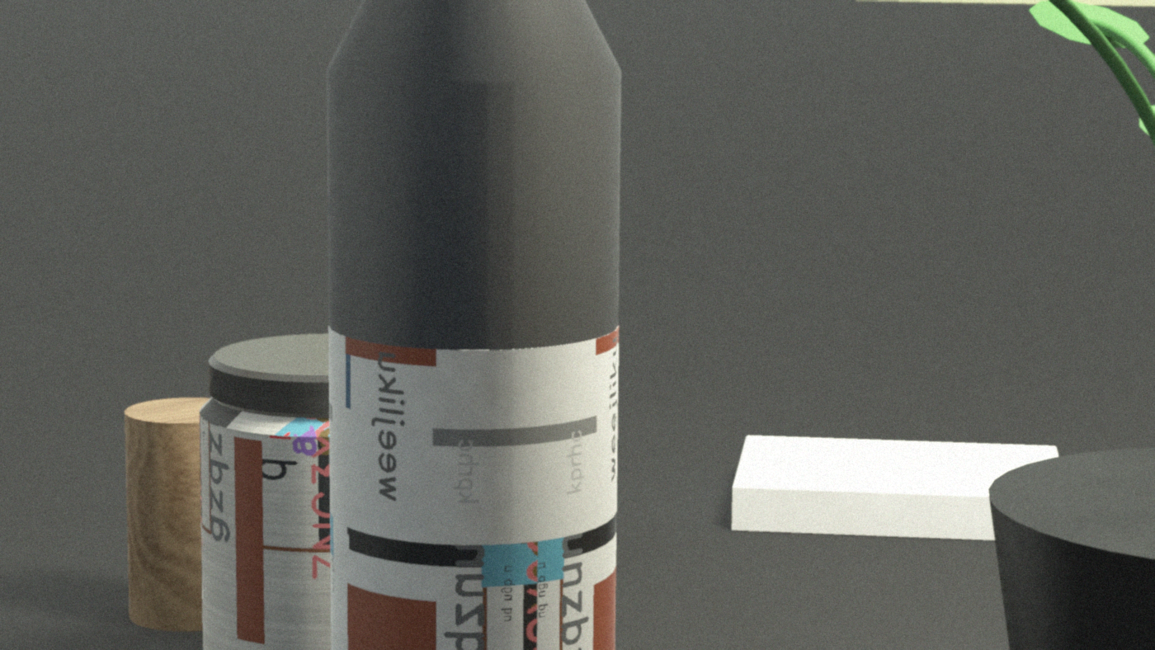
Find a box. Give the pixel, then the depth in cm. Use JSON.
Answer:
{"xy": [872, 487], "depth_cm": 116.7}

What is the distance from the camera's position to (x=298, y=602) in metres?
0.898

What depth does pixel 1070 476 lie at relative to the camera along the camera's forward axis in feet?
2.454

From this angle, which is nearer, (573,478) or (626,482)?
(573,478)

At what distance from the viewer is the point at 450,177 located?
751mm

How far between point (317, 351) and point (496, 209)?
7.68 inches

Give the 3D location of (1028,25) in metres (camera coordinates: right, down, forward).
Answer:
(0.798, -0.529, 4.665)

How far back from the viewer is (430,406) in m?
0.764

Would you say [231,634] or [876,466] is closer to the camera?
[231,634]

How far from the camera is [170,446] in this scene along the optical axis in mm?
1002

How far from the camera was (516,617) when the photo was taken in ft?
2.546

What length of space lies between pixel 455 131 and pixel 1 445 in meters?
0.643

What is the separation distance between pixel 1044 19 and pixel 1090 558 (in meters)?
0.201

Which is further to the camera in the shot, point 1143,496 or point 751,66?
point 751,66

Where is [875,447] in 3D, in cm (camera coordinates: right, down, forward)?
(14.1, 5.8, 124.5)

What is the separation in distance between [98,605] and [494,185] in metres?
0.373

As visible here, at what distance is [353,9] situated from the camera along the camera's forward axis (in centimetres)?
498.1

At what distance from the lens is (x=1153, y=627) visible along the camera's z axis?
66.7 cm
